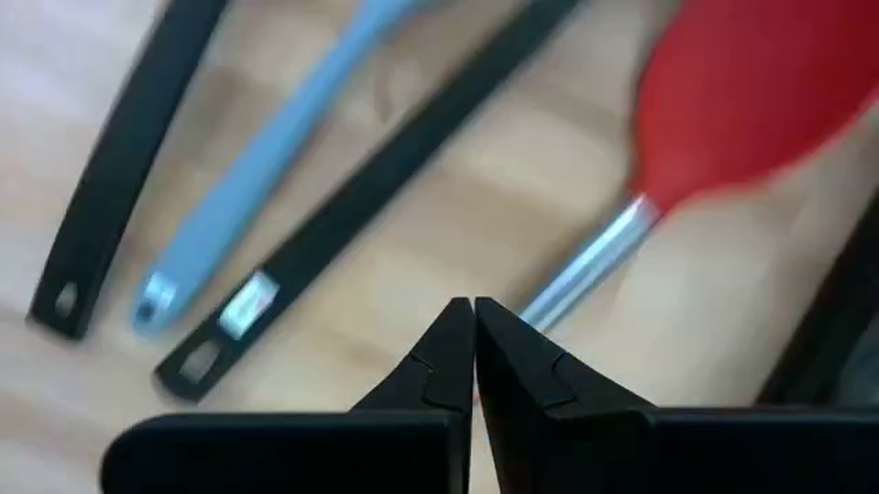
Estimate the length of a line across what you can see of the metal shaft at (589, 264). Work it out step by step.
Physical size: about 1.5 cm
Endpoints: (578, 252), (602, 278)
Apparent size = sqrt((602 - 578)^2 + (278 - 252)^2) = 35 px
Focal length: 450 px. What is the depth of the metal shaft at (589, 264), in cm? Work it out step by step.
Distance from the camera = focal length * physical size / apparent size = 450 * 1.5 / 35 = 19.3 cm
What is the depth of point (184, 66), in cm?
17.4
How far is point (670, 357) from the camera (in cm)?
20.2
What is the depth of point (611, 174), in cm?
18.8
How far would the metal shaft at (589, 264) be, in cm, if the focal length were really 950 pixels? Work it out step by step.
Distance from the camera = focal length * physical size / apparent size = 950 * 1.5 / 35 = 40.7 cm
